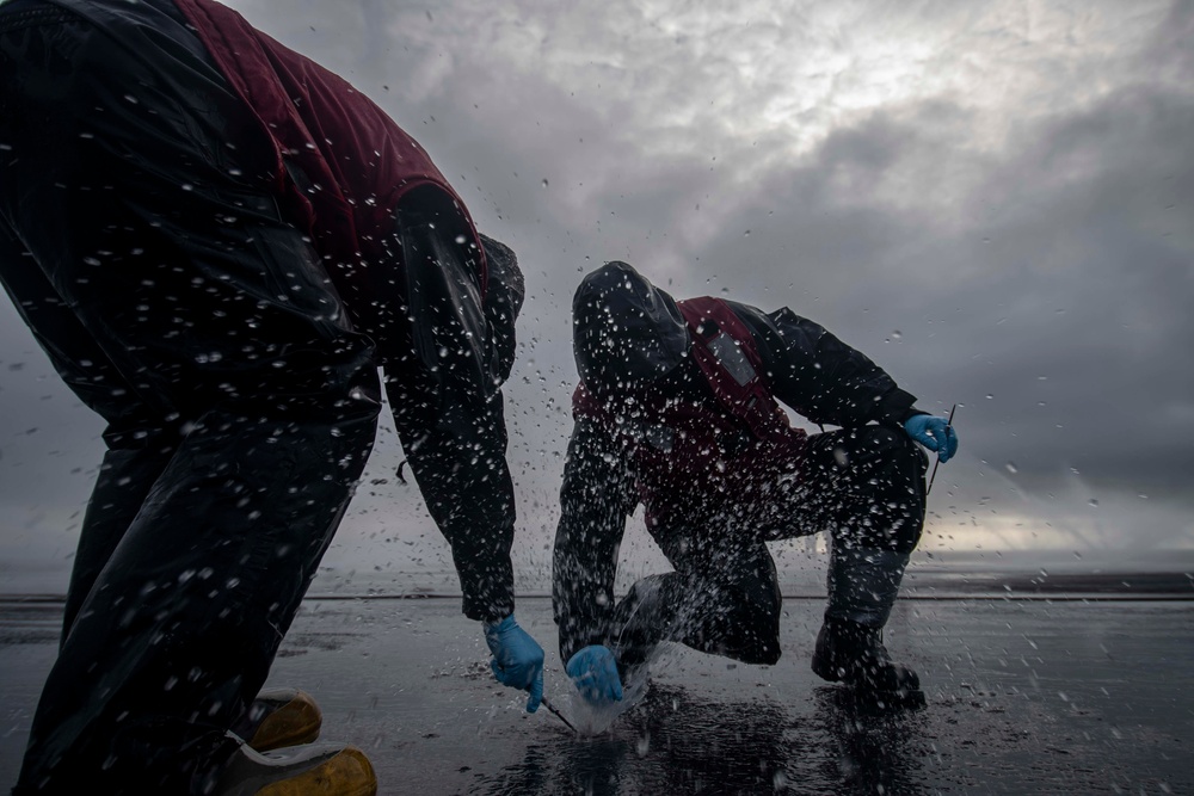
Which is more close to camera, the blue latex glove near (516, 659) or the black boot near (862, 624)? the blue latex glove
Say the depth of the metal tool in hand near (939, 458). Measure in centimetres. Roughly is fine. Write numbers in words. one hundred ninety-six centimetres
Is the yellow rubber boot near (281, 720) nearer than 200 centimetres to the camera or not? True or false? true
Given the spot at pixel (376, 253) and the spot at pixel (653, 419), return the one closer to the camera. the spot at pixel (376, 253)
